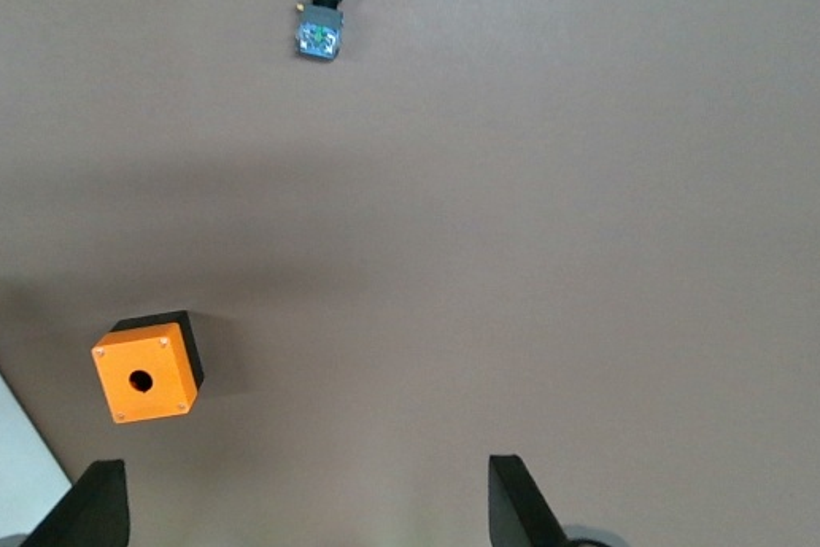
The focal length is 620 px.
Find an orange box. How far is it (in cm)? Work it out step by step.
Location: (145, 360)
Edge pixels: (139, 317), (156, 417)
Span in pixels = sqrt((156 - 139)**2 + (417 - 317)**2) = 101 px
Physical span ~ 9.6 cm
Distance = focal length * physical span / span in pixels = 620 * 9.6 / 101 = 58.9 cm
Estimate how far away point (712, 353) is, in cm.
60.1
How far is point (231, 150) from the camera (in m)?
0.554
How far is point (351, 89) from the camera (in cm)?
53.8
